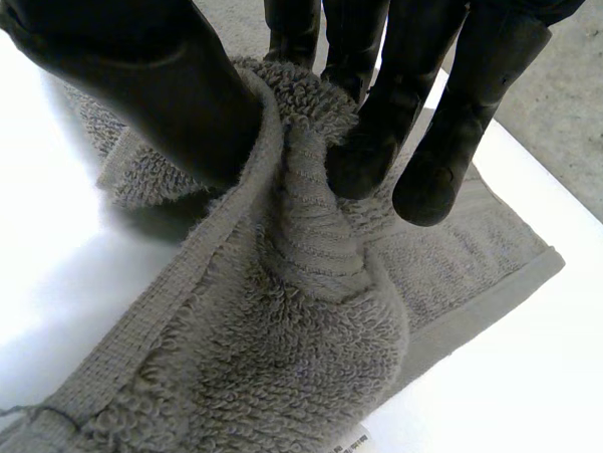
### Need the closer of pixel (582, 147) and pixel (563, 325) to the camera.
pixel (563, 325)

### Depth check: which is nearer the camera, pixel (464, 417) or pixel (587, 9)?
pixel (464, 417)

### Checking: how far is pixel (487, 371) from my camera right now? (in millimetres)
about 277 millimeters

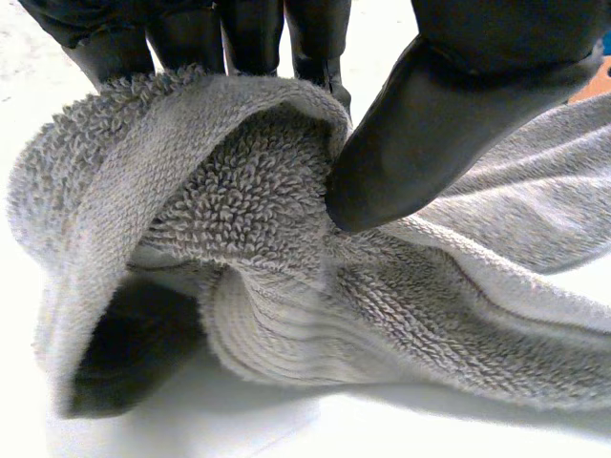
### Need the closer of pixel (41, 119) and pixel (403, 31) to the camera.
pixel (41, 119)

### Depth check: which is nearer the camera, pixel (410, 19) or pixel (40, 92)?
pixel (40, 92)

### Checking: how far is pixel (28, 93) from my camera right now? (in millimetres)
about 490 millimeters

